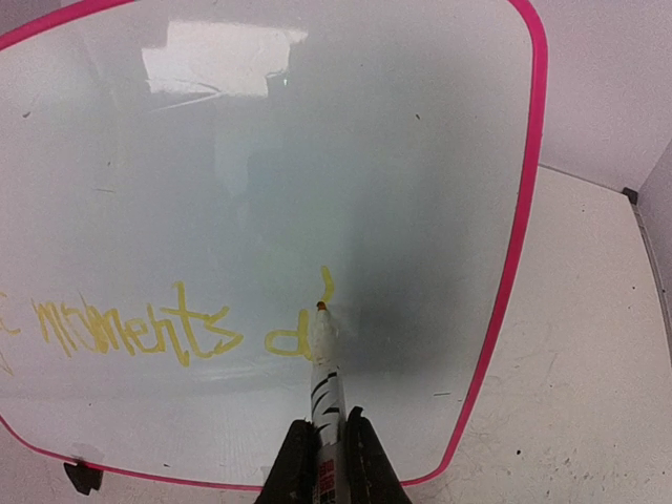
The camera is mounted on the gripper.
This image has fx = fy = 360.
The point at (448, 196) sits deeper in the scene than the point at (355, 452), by fifty-four millimetres.
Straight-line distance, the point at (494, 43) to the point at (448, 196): fifty-nine millimetres.
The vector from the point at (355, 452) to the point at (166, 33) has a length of one hundred thirty-two millimetres.
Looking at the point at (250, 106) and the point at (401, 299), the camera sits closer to the point at (250, 106).
